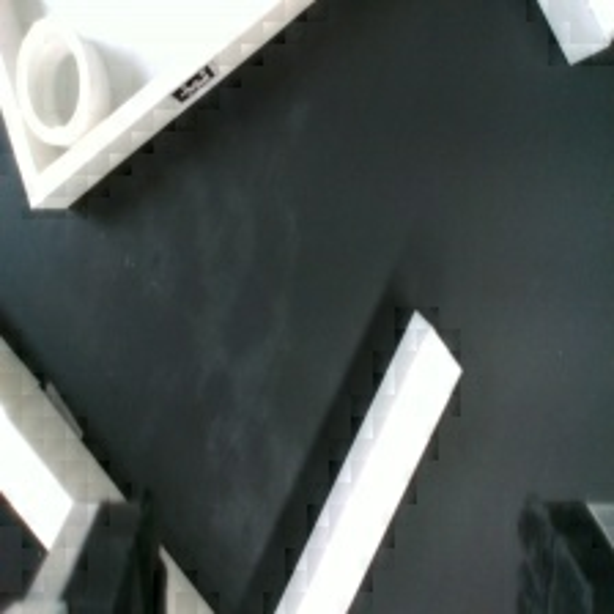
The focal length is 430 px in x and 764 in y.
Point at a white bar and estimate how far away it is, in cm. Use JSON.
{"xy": [420, 379], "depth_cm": 21.3}
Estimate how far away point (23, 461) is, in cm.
21.9
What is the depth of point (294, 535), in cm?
25.3
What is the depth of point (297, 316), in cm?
24.4
